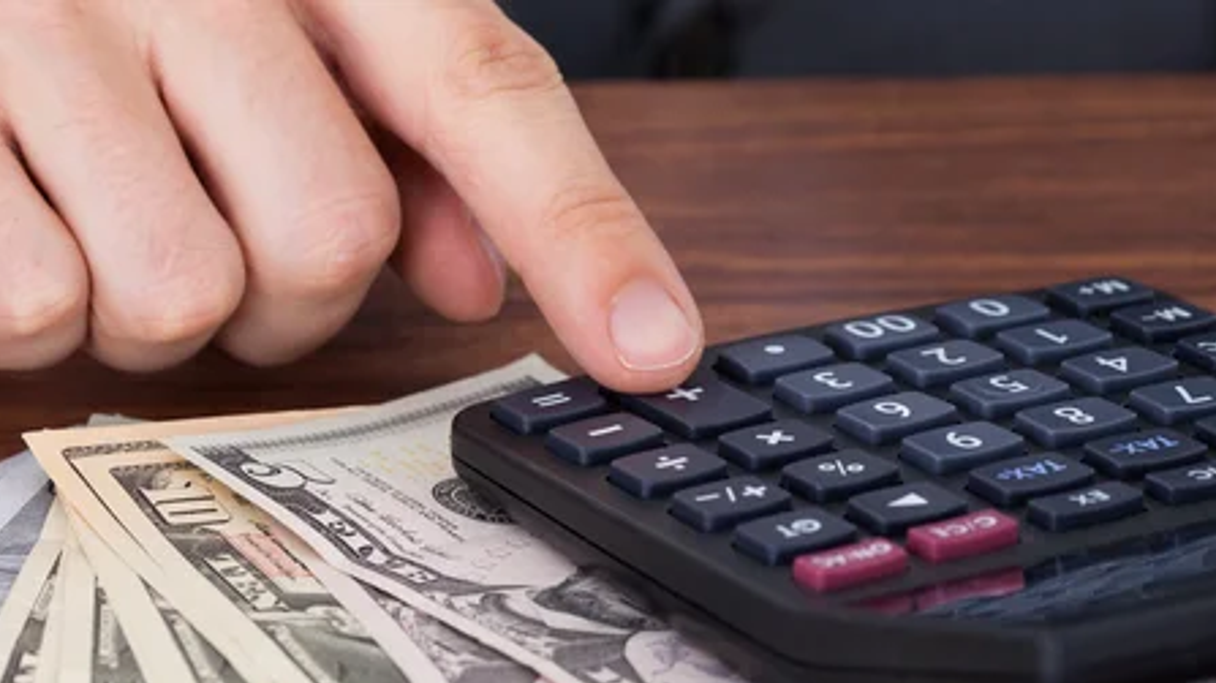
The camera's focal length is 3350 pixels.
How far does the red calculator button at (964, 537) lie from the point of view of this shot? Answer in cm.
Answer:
About 39.5 centimetres.
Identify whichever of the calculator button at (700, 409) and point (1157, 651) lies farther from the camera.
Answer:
The calculator button at (700, 409).
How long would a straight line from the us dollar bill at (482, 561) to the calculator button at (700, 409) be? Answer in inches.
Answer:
About 1.4 inches.
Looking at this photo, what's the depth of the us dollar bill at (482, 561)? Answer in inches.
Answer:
About 17.2 inches.
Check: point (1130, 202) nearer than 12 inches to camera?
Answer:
No.
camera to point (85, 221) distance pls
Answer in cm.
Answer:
About 49.5 centimetres.
